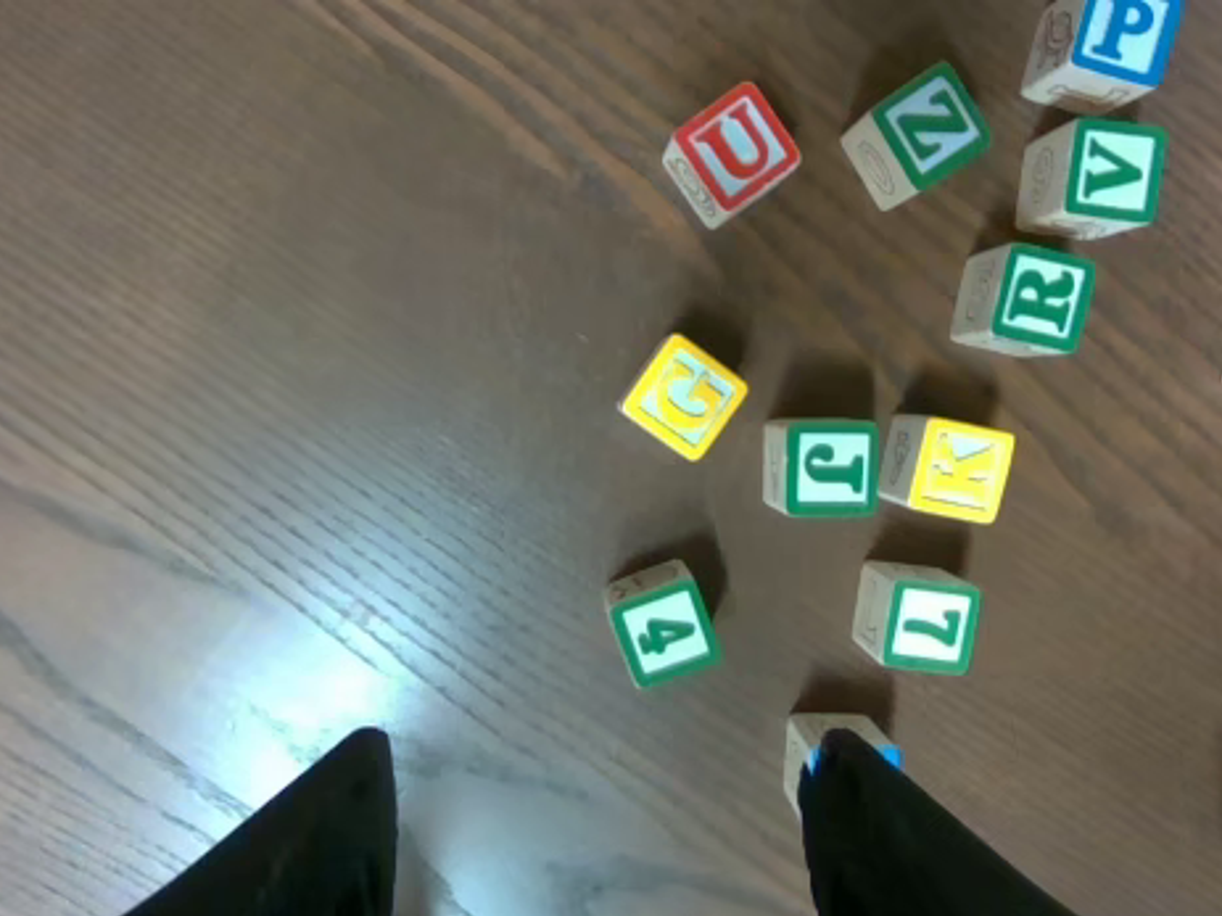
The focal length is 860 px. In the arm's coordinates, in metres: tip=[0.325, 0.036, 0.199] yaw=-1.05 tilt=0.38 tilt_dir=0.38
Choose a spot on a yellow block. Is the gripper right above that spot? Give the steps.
Yellow block: pixel (684, 397)
Going straight down, the gripper lands at: (556, 527)
Gap right in the picture ≈ 0.038 m
Gap up in the picture ≈ 0.045 m
Picture right, in the arm's axes = (cos(yaw), sin(yaw)) = (cos(-1.05), sin(-1.05)) = (0.498, -0.867)
Picture up, in the arm's axes = (-sin(yaw), cos(yaw)) = (0.867, 0.498)
Move = gap right × picture right + gap up × picture up = 0.038 × (0.498, -0.867) + 0.045 × (0.867, 0.498) = (0.058, -0.011) m
Goal = tip + move = (0.325, 0.036) + (0.058, -0.011) = (0.383, 0.025) m
Length of the move = √(0.058² + (-0.011)²) = 0.059 m
Lined up (within 0.02 m)? 0.059 ≥ 0.02, so no
